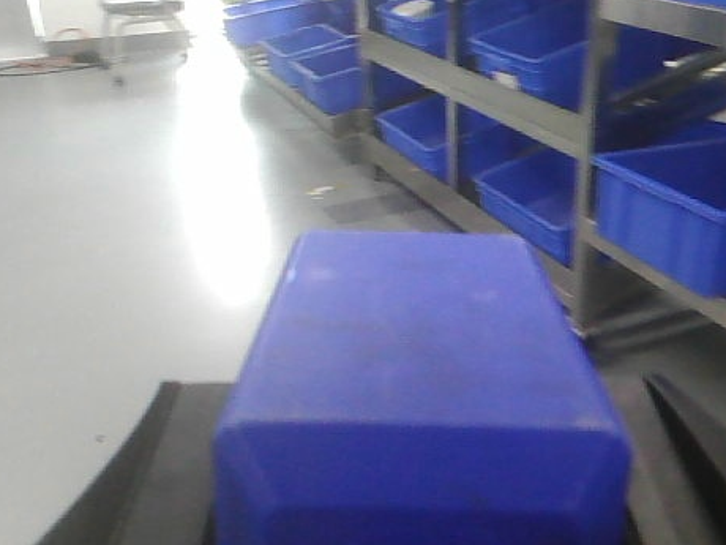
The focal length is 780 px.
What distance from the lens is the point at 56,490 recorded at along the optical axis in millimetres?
1589

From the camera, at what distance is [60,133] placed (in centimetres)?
364.0

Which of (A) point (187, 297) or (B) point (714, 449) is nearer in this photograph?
(B) point (714, 449)

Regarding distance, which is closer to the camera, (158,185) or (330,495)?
(330,495)

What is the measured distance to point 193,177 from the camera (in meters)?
3.041

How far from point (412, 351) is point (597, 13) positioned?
5.123 ft

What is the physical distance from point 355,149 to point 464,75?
1200mm

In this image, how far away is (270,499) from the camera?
0.263 ft

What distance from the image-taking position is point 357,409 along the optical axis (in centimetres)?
8.3

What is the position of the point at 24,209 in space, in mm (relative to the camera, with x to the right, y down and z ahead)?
(-1188, -227, 2848)

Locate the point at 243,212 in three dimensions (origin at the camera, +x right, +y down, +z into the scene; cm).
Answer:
(-41.1, -20.9, 272.9)

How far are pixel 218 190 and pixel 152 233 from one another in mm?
375

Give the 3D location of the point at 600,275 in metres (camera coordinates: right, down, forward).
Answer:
(0.549, 0.008, 1.793)

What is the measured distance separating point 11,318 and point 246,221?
30.71 inches

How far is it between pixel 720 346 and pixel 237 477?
2.020 metres

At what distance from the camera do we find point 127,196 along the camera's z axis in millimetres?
2908

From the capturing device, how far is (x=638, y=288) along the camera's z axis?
2.042m

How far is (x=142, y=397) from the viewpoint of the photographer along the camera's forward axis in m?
1.845

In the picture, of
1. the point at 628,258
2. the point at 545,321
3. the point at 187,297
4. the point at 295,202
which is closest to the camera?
the point at 545,321

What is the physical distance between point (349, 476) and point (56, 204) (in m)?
2.998

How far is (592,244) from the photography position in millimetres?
1658

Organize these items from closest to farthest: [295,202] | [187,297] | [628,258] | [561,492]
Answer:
[561,492] < [628,258] < [187,297] < [295,202]
